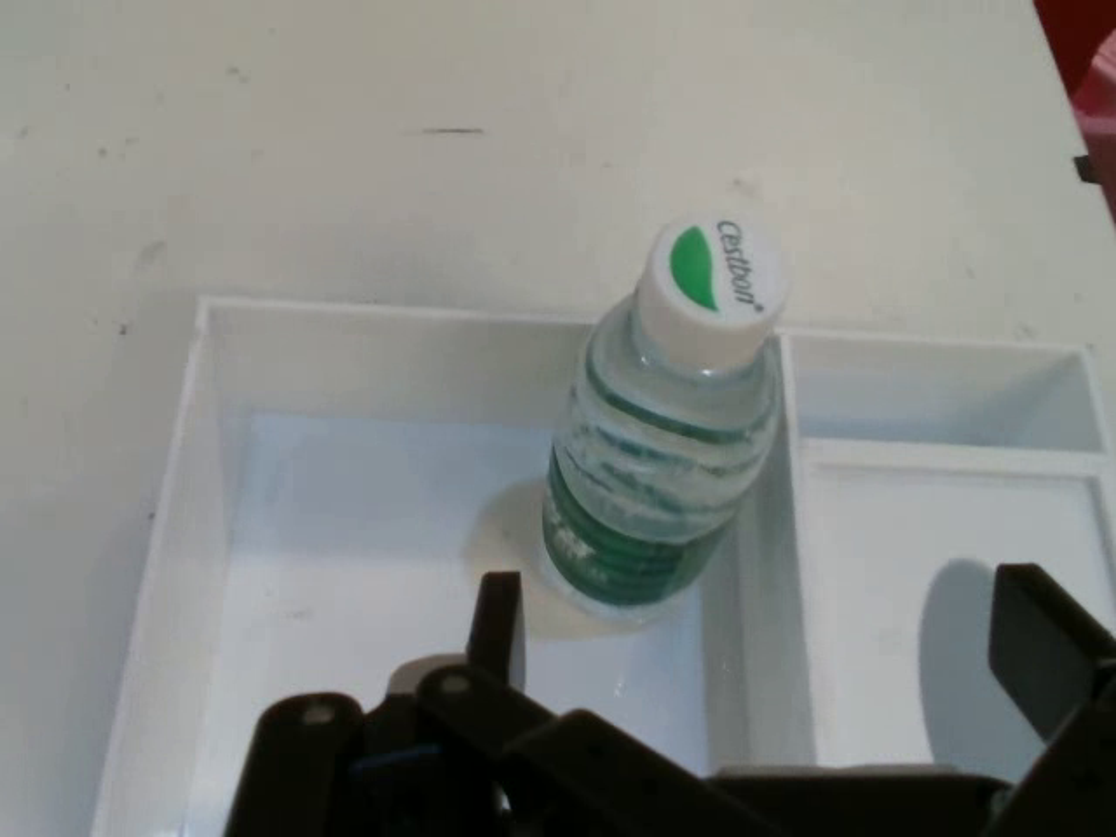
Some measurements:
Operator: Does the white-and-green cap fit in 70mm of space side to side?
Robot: yes
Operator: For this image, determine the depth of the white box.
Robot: roughly 402mm
